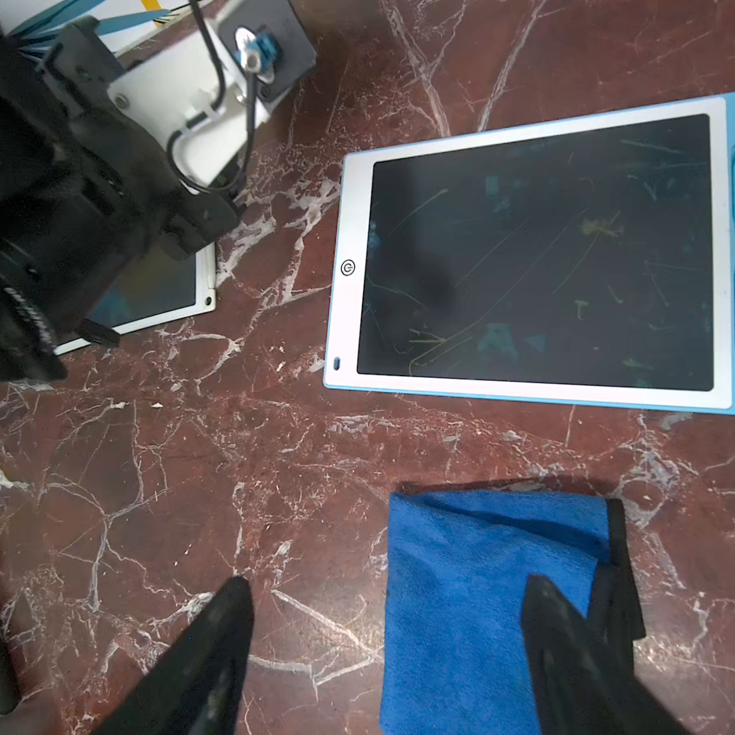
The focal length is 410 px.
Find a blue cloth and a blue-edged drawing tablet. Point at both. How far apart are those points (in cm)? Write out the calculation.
Blue cloth: pixel (470, 544), depth ≈ 26.4 cm
Blue-edged drawing tablet: pixel (547, 264), depth ≈ 28.8 cm
Difference in the image plane ≈ 18.3 cm
Depth difference = 28.8 − 26.4 = 2.4 cm
Straight-line distance = √(difference in the image plane² + depth difference²) = √(18.3² + 2.4²) = 18.5 cm
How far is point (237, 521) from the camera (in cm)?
35.3
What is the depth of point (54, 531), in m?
0.431
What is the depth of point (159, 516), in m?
0.384
